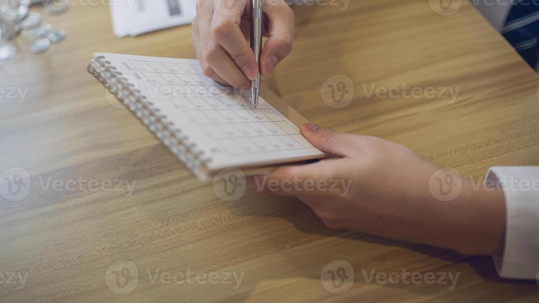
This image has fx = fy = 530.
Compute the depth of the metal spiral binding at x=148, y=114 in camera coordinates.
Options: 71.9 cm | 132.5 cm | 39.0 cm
39.0 cm
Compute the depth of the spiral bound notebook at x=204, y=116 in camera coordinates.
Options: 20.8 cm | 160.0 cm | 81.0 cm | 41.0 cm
41.0 cm
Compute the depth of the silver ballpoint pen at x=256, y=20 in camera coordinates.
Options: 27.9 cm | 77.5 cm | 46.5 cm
46.5 cm
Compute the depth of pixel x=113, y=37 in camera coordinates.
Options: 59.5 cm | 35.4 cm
59.5 cm
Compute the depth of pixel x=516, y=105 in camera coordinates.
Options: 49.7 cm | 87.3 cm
49.7 cm
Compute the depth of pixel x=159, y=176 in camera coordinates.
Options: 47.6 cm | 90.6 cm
47.6 cm
